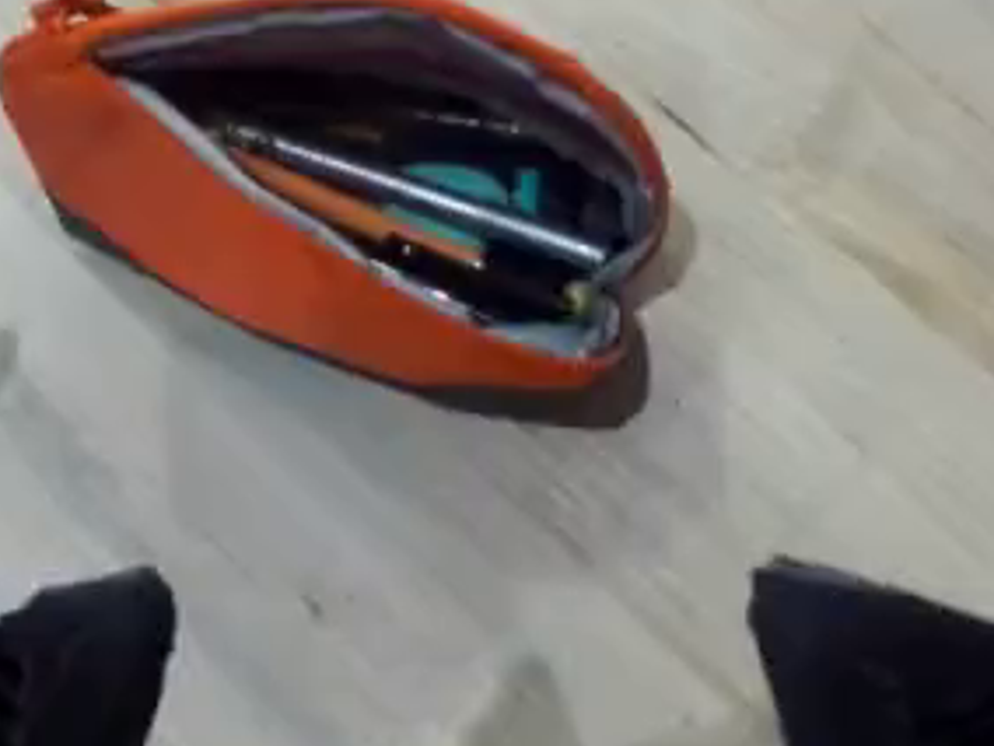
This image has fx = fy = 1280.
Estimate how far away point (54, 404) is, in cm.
47.9
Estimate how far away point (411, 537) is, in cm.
44.7
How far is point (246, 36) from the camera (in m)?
0.38
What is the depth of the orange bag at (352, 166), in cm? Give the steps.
Actual size ≈ 21.3 cm
Edges: (8, 43), (637, 269)
Size in the image = √((637 - 8)² + (269 - 43)²) = 668 px
Depth = focal length × actual size / size in the image = 1280 × 21.3 / 668 = 40.8 cm
